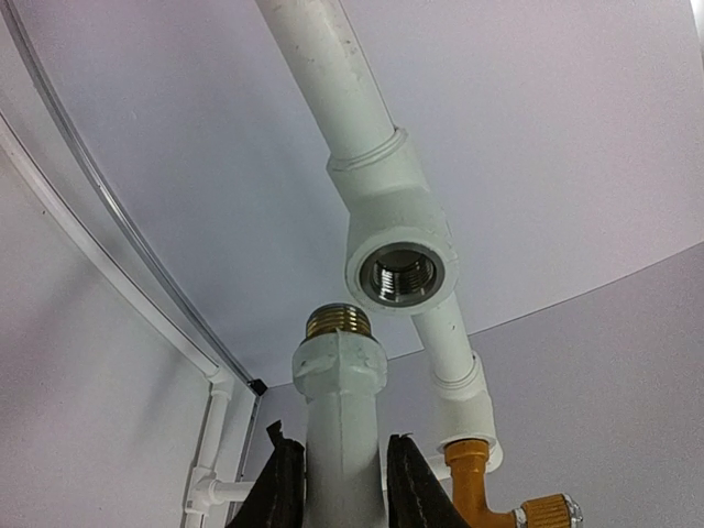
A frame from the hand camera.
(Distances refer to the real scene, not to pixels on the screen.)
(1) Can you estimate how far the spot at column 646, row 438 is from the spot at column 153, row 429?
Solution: about 24.9 in
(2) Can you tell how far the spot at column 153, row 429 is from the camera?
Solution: about 16.5 in
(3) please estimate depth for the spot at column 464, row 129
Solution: about 17.5 in
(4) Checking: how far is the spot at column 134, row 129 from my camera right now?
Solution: about 17.8 in
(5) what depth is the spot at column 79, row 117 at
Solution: about 17.2 in
